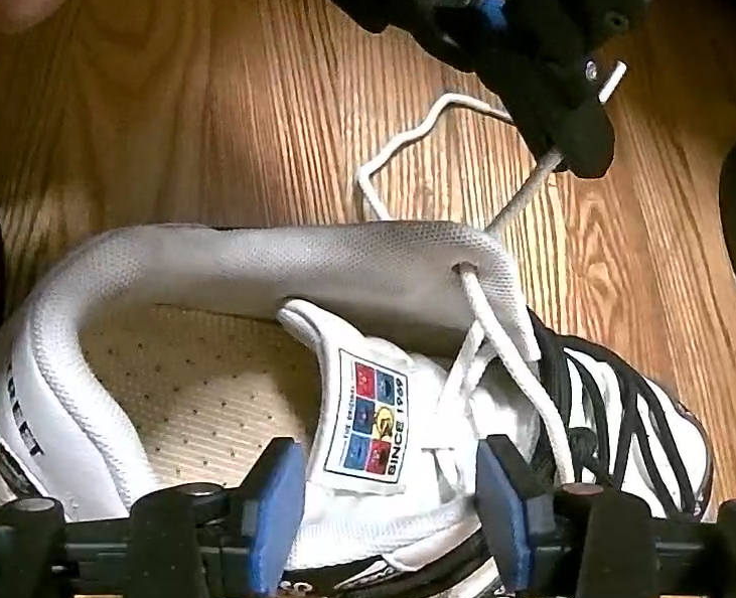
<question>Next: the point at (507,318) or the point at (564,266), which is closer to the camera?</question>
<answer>the point at (507,318)</answer>
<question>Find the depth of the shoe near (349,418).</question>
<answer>19.3 centimeters</answer>
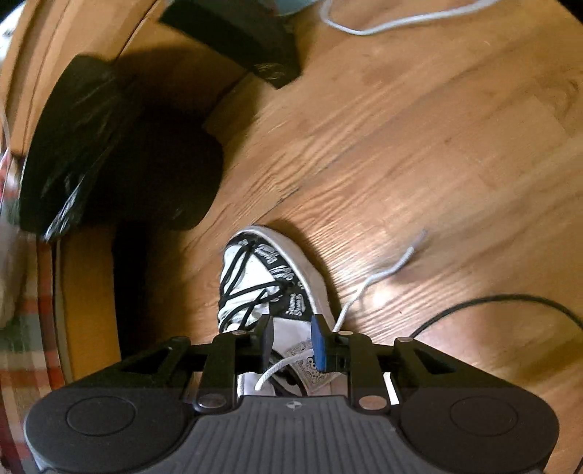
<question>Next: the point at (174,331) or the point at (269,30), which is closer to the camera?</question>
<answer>the point at (269,30)</answer>
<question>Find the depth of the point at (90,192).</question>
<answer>26.0 centimeters</answer>
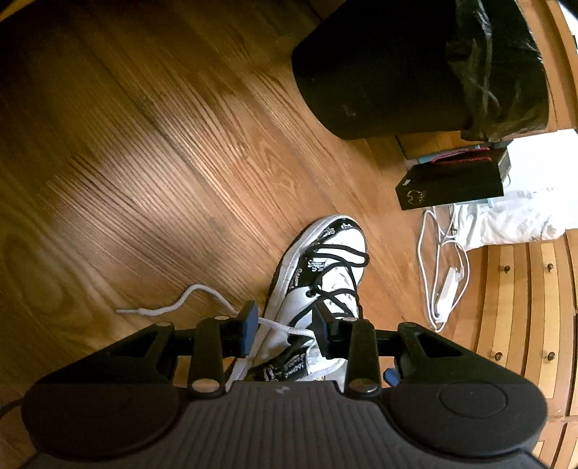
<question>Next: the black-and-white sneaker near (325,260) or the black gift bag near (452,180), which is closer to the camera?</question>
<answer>the black-and-white sneaker</answer>
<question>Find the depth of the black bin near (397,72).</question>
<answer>23.1 centimeters</answer>
